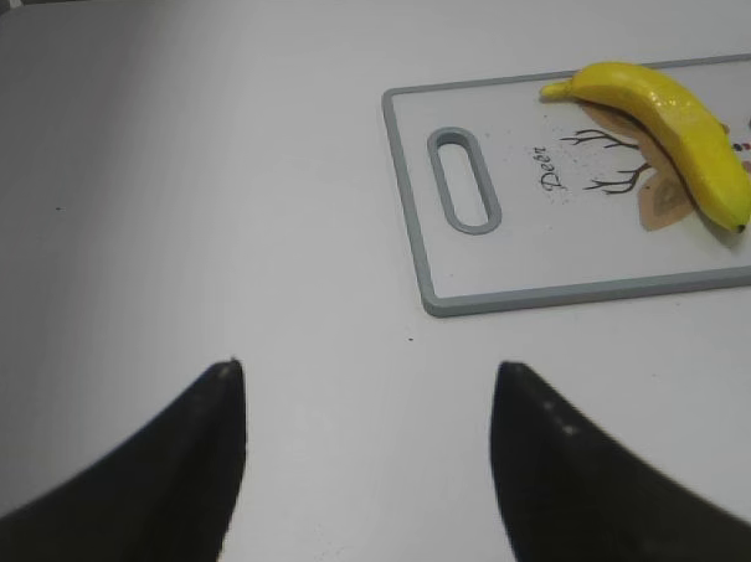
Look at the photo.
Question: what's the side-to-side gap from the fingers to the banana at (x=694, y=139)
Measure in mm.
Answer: 232 mm right.

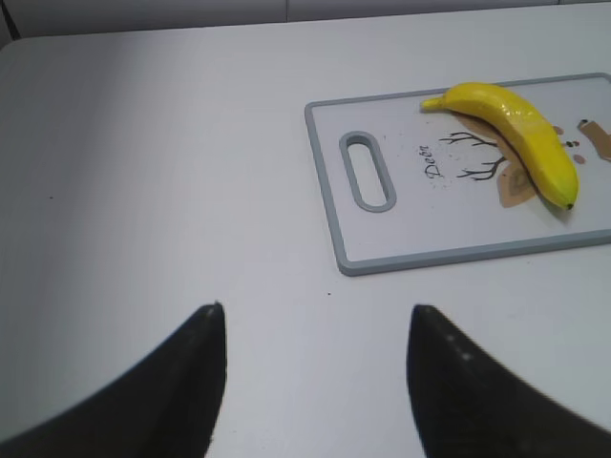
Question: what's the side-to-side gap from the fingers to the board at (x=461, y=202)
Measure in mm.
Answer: 138 mm right.

